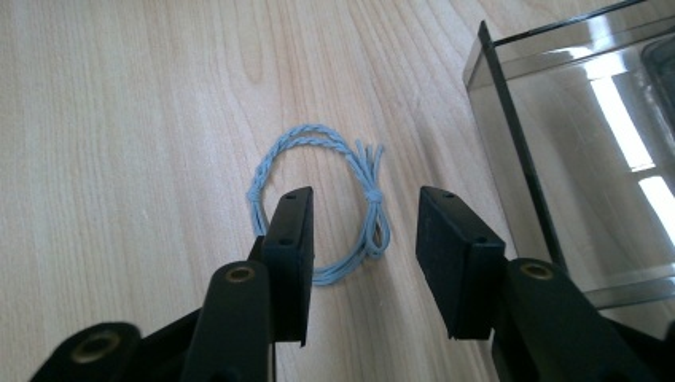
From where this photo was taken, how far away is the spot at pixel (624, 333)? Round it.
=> 6 centimetres.
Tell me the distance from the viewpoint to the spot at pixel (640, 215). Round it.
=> 13 centimetres.
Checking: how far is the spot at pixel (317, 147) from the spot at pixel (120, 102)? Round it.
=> 9 centimetres.
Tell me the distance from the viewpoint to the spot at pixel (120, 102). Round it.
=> 15 centimetres.
